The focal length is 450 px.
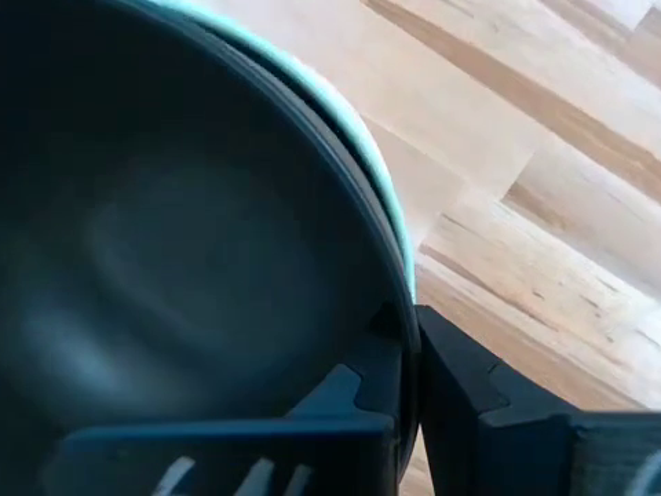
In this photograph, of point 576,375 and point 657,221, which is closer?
point 657,221

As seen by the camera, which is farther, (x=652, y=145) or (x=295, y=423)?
(x=652, y=145)

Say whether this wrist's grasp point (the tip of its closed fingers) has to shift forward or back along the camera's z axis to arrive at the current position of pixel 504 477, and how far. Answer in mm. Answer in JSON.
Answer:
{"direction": "back", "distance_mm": 59}

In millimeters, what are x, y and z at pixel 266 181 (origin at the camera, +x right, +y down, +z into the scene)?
(-17, -18, 126)

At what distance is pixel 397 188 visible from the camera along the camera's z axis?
0.24 m

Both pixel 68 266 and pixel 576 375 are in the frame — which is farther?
pixel 576 375

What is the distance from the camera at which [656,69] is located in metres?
0.22

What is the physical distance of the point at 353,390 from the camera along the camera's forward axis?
6.5 cm

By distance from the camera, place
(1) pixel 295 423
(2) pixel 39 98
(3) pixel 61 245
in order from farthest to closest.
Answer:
(3) pixel 61 245
(2) pixel 39 98
(1) pixel 295 423

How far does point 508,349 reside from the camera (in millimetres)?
264

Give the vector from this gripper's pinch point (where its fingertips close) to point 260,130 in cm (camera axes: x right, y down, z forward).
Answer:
(-3.7, -4.9, 0.8)

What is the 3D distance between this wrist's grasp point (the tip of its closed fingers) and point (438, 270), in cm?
15.1

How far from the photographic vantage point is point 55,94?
119 millimetres

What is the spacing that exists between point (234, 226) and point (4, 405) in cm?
8.6

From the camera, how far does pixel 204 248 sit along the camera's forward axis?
138mm

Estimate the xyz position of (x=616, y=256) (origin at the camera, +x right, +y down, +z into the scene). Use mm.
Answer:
(163, 5, 241)

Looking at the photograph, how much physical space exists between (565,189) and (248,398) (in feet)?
0.64

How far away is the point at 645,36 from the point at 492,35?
7.9 cm

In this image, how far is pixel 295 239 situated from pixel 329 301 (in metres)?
0.02

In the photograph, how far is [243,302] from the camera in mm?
141

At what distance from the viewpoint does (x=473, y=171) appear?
236 mm

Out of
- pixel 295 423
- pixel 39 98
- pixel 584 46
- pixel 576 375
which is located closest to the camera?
pixel 295 423

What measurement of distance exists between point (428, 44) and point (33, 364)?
0.21 metres

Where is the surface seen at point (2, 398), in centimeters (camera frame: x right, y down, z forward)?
(-9.7, 4.5, 13.9)

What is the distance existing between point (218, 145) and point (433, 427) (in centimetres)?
8.9

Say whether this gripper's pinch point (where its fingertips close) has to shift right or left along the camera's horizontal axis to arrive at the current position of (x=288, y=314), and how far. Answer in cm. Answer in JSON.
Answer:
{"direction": "left", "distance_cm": 3.2}

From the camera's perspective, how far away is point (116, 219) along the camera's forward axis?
13.8 cm
